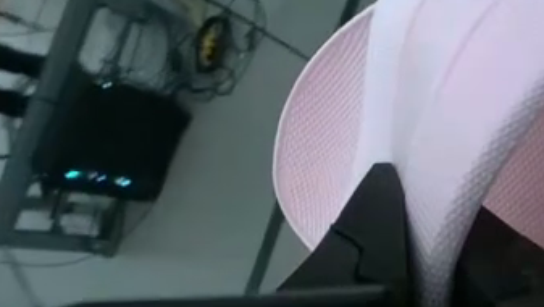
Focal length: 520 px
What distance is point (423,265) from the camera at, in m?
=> 0.08 metres.
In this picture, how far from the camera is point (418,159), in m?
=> 0.09 metres.
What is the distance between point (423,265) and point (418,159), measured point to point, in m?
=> 0.02 metres.
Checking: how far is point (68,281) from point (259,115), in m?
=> 1.53 metres.
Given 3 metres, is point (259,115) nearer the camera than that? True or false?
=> True.
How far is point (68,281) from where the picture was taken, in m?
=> 2.99 metres.
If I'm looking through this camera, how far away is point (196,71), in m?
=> 2.57 metres.
